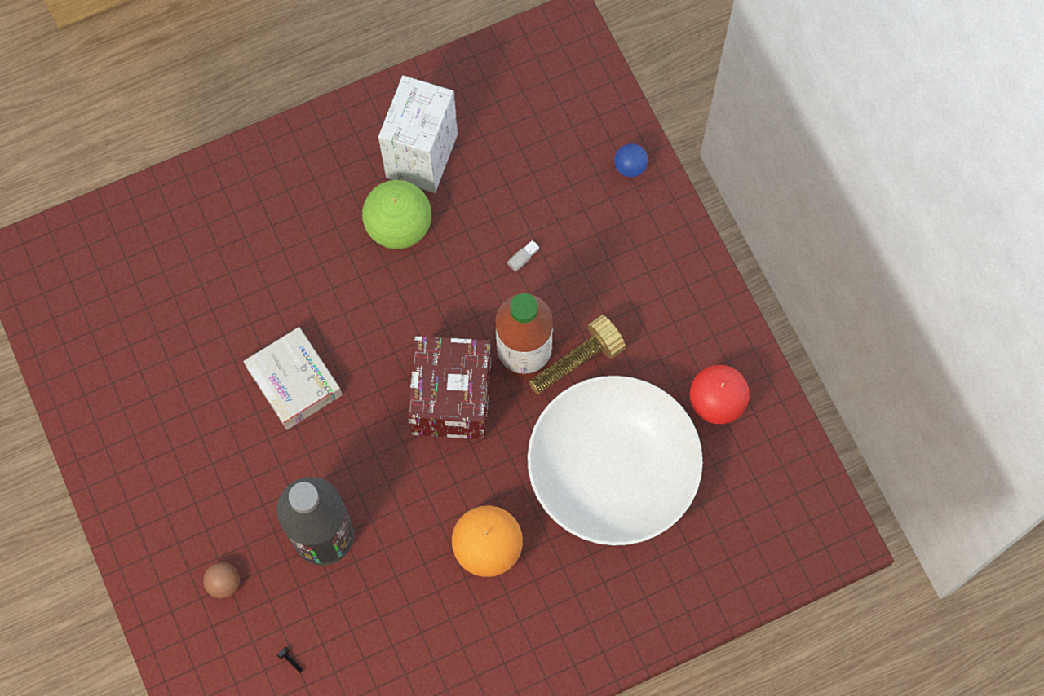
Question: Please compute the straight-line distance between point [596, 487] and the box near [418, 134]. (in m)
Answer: Straight line: 0.45 meters.

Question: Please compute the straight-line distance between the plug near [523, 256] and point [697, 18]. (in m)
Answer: Straight line: 1.10 meters.

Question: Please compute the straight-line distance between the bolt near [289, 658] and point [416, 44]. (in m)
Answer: Straight line: 1.39 meters.

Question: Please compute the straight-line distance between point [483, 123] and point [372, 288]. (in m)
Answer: Straight line: 0.25 meters.

